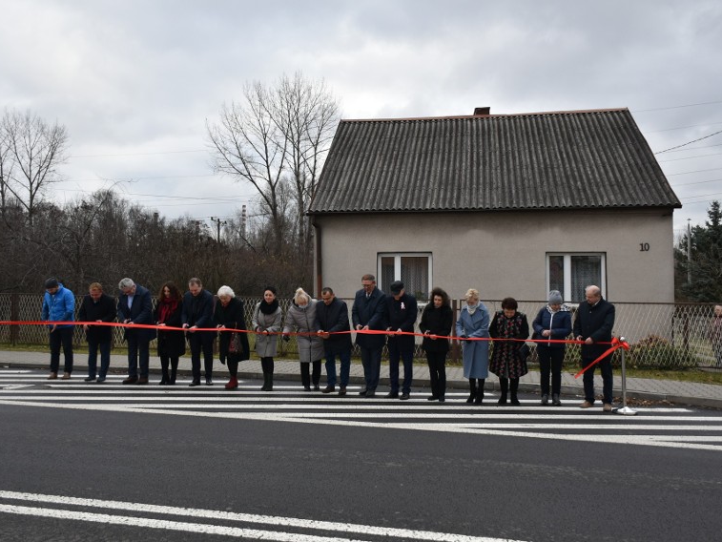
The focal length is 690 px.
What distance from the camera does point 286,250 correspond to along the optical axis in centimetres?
4300

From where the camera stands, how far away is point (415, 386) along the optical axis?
40.3 ft

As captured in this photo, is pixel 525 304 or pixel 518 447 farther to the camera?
pixel 525 304

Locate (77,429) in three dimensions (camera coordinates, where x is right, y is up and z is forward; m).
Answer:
(-3.17, -1.78, 7.70)

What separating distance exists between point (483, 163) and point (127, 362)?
34.0 feet

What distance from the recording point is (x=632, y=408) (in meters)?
10.0

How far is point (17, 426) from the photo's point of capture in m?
7.87

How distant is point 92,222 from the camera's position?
25.3 meters

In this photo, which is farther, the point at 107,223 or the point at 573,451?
the point at 107,223

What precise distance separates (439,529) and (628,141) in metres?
16.8

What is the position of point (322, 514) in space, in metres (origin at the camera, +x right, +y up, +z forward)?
(-0.27, -1.72, 4.86)

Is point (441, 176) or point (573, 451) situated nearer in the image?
point (573, 451)

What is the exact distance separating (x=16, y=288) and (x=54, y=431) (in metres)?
17.3

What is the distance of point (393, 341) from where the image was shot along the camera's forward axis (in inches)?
431

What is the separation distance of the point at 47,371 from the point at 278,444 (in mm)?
8652

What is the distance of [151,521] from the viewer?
4.67 metres

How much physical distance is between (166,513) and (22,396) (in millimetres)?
6538

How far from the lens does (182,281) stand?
24.0 meters

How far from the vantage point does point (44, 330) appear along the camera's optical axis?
1800cm

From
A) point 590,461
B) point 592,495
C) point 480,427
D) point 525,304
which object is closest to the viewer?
point 592,495

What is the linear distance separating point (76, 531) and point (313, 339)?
6.96 m

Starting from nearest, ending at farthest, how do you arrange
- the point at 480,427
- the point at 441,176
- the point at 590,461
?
1. the point at 590,461
2. the point at 480,427
3. the point at 441,176

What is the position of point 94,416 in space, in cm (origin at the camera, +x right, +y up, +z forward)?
(-333, -182, 861)
